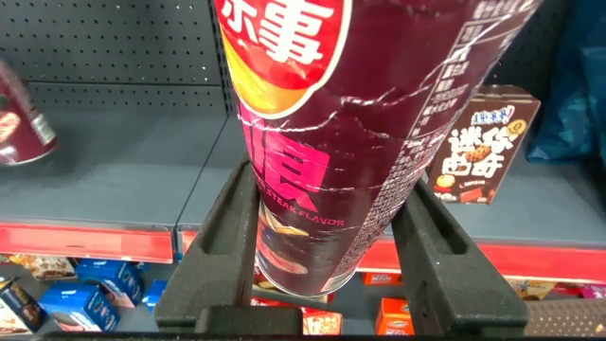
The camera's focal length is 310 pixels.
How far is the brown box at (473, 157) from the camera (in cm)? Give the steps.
Actual span ≈ 15.0 cm
Endpoints: (452, 201), (510, 85)
Apparent span = √((510 − 452)² + (201 − 85)²) = 130 px
Distance = focal length × actual span / apparent span = 310 × 15.0 / 130 = 35.8 cm
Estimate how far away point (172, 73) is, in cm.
56.7
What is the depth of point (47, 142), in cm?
38.1
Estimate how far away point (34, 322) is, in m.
0.594
